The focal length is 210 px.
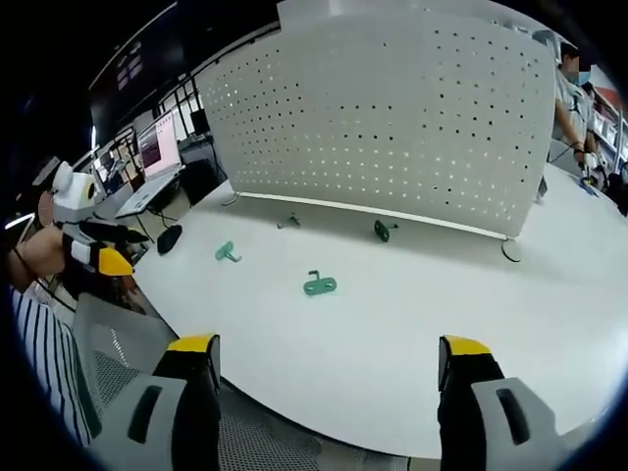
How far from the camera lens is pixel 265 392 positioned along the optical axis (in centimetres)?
18.6

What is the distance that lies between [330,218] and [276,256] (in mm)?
131

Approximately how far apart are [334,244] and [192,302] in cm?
27.2

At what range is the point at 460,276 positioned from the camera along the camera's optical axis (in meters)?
0.262

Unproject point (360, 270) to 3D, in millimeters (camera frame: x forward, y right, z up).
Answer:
(304, 50, -44)

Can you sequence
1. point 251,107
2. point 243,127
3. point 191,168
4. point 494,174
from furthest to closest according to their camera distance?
1. point 191,168
2. point 243,127
3. point 251,107
4. point 494,174

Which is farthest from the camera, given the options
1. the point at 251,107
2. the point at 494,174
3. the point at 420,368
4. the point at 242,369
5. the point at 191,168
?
the point at 191,168

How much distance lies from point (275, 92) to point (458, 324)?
471 millimetres

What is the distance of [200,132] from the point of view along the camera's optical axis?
220.5 centimetres

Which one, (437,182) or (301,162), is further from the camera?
(301,162)

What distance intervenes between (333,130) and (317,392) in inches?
14.96

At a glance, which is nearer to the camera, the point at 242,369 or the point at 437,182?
the point at 242,369

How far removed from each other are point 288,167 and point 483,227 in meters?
0.407

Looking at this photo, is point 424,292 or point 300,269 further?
point 300,269

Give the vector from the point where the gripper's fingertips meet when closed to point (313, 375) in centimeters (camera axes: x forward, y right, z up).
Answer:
(7.2, -2.7, -9.7)

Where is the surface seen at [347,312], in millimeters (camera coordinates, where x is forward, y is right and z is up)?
(256, 27, -92)

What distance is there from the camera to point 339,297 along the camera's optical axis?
274 millimetres

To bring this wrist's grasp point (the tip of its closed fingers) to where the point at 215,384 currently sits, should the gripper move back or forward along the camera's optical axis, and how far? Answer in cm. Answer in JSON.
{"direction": "back", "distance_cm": 6.4}

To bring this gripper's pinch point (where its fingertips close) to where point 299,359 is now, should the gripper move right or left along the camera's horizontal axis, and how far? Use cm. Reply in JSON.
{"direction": "left", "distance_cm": 4.4}

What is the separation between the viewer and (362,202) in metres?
0.399

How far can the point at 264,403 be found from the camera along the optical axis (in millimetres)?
175

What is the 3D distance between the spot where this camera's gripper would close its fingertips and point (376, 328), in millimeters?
127

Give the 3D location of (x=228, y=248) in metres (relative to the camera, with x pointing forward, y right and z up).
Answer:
(0.372, -0.192, -0.015)

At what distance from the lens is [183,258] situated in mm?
388

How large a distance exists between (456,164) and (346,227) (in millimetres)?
225

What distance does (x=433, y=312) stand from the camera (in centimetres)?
23.2

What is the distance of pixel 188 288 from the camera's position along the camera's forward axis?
319 mm
